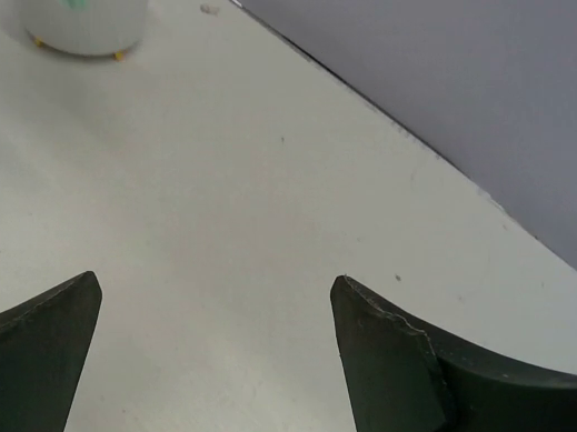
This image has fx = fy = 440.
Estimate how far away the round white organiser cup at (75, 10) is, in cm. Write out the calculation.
Actual size: about 13.5 cm
Edges: (17, 6), (144, 16)
Size in the image = sqrt((144 - 17)^2 + (16 - 6)^2) = 127 px
Distance from the camera = focal length * actual size / size in the image = 440 * 13.5 / 127 = 46.8 cm
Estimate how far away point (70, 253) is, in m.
0.366
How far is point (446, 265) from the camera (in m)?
0.478
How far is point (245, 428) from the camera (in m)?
0.326
